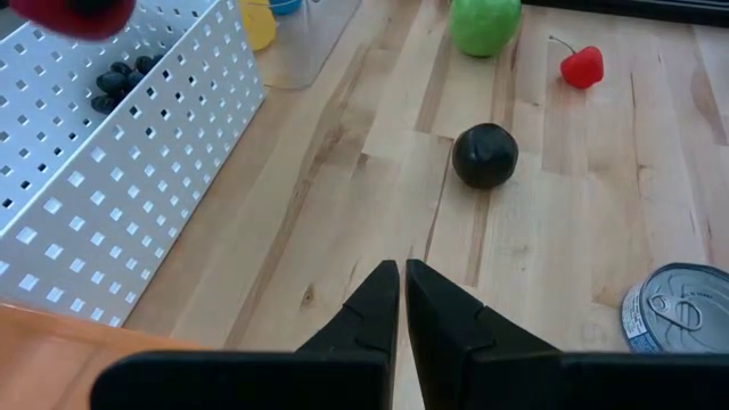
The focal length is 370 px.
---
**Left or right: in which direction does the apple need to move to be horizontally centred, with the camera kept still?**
Left.

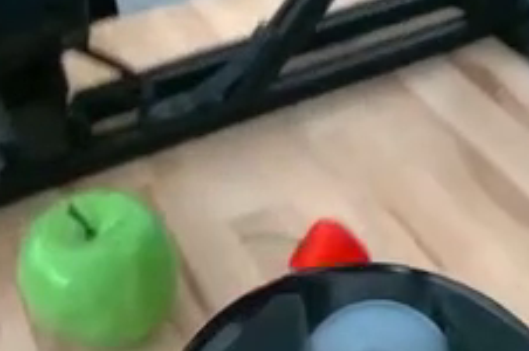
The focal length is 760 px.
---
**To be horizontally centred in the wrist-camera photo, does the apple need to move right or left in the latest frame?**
Right.

